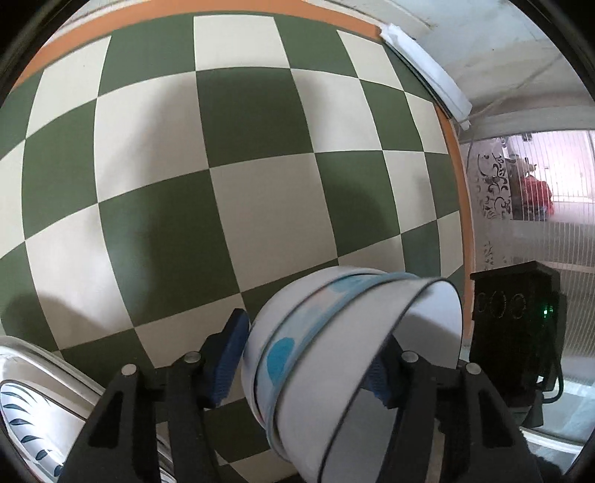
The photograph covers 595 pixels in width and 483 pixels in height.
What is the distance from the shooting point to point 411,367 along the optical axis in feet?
0.21

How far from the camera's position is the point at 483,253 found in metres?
0.27

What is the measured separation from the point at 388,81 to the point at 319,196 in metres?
0.15

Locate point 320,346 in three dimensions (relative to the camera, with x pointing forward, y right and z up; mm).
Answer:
(66, 6, -29)

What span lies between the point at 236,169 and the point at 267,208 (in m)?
0.03

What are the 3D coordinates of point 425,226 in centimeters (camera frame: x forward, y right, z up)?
(19.4, 12.0, 2.4)

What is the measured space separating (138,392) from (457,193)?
324 millimetres

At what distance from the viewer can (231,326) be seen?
0.09m

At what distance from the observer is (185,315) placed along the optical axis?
11.6 cm

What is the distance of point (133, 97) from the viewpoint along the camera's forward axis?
0.09 m

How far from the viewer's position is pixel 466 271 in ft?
0.84

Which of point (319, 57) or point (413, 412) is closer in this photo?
point (413, 412)

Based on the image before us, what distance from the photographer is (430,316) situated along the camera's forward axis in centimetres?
10.5

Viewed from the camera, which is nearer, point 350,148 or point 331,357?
point 331,357

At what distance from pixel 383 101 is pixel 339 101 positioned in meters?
0.05

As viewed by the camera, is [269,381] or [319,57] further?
[319,57]

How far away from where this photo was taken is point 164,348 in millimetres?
112

